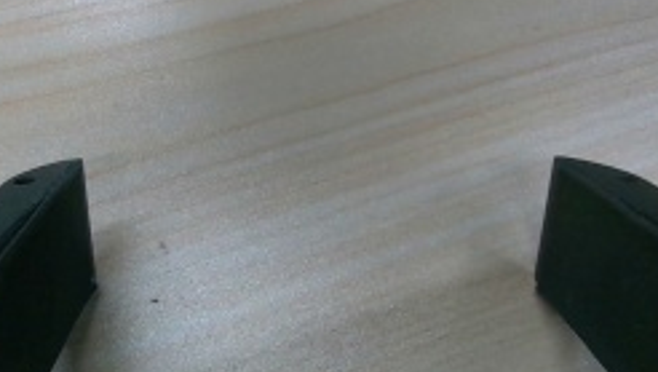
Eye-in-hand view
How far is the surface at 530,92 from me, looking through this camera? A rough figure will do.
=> 127 mm
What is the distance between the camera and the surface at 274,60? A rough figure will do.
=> 124 mm
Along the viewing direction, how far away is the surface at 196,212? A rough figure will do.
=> 107 mm
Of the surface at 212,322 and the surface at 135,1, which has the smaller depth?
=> the surface at 212,322
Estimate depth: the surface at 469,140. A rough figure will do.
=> 120 mm
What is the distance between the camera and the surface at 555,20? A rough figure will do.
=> 136 mm
